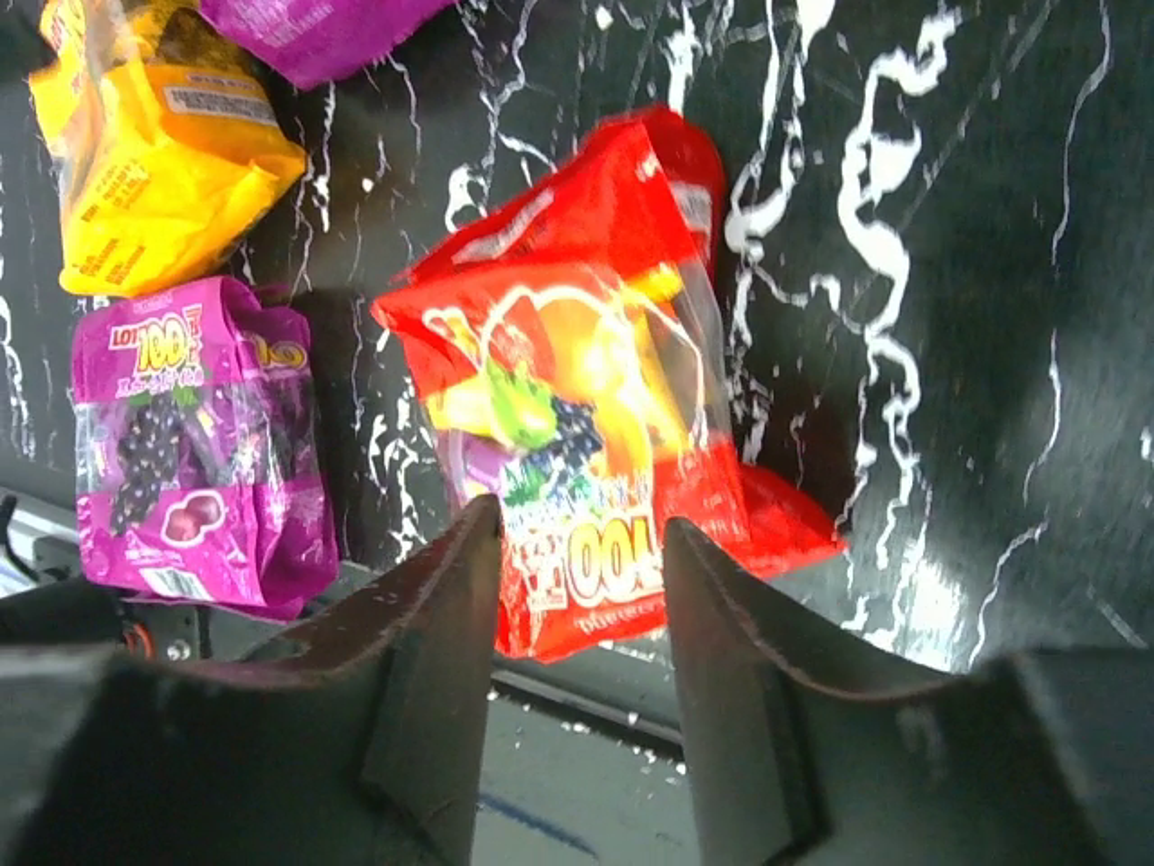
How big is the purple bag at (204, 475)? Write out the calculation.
Physical size ≈ 16.1 cm
Edge pixels: (198, 280), (209, 601)
Apparent size = √((209 − 198)² + (601 − 280)²) = 321 px
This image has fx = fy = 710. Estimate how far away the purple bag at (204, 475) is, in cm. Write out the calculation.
Depth = focal length × physical size / apparent size = 710 × 16.1 / 321 = 35.6 cm
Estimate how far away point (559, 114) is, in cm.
28.5
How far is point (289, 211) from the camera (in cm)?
36.5
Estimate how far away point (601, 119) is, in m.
0.277
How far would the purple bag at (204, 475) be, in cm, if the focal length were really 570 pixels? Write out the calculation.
Depth = focal length × physical size / apparent size = 570 × 16.1 / 321 = 28.6 cm
